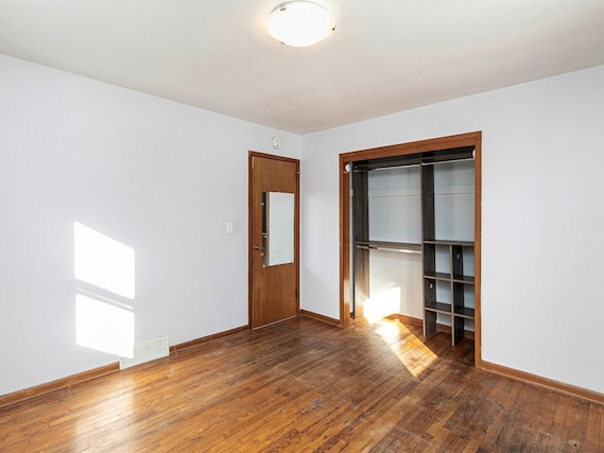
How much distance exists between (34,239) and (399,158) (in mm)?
3670

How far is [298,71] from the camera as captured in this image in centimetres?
257

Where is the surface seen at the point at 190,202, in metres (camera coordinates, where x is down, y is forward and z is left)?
(-0.26, 3.46, 1.17)

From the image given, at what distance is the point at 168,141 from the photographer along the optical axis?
3.28 m

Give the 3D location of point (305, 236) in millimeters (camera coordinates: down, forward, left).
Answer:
(135, 4625, -45)

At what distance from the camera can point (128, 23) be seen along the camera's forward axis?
1.94m

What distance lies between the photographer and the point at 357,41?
2.12 metres

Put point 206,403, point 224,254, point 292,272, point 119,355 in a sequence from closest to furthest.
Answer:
1. point 206,403
2. point 119,355
3. point 224,254
4. point 292,272

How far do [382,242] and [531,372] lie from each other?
2.17 metres

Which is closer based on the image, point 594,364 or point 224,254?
point 594,364

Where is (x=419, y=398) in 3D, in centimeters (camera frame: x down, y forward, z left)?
(132, 253, -90)

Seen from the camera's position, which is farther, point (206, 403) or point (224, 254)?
point (224, 254)

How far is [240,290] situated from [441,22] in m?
3.20

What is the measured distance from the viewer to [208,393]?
102 inches

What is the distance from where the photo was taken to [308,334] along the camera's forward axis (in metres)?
3.92

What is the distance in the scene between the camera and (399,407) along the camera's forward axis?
2.40 metres

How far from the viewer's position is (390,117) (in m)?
3.69

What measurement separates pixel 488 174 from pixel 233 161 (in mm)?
2658

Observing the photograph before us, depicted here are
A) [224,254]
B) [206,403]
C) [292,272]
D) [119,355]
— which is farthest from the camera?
[292,272]

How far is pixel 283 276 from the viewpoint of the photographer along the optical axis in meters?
4.40

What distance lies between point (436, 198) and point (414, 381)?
2.21 m

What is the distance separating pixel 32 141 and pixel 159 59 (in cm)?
116
